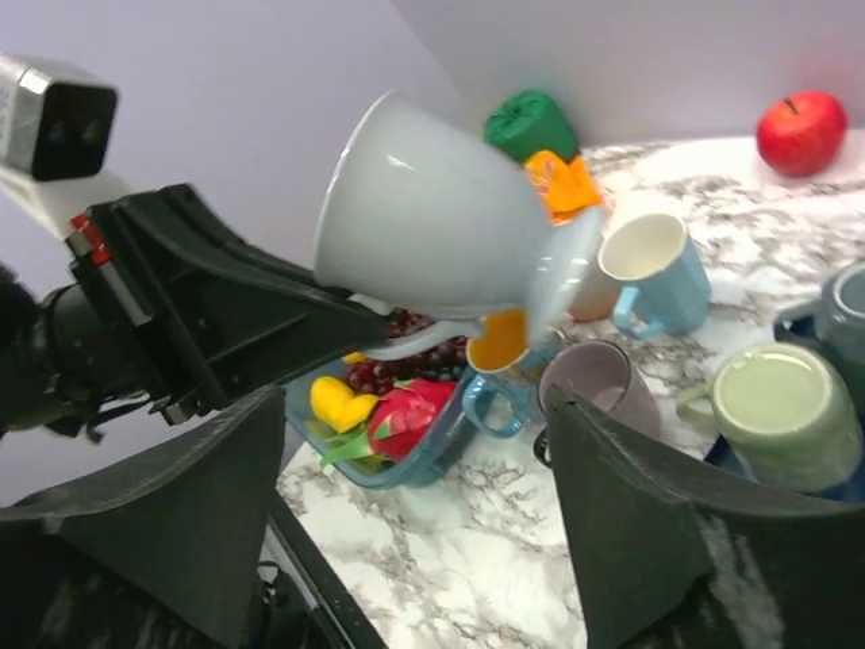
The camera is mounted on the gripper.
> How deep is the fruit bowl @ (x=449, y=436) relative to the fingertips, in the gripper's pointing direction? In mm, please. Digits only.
194
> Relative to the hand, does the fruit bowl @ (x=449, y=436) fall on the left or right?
right
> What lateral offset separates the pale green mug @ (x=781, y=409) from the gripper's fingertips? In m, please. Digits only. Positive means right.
0.240
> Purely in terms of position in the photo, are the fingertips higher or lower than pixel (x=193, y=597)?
higher
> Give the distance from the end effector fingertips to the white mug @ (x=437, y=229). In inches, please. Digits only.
2.7
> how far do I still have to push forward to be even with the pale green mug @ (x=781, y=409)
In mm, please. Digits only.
103
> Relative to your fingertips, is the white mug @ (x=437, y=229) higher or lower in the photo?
higher
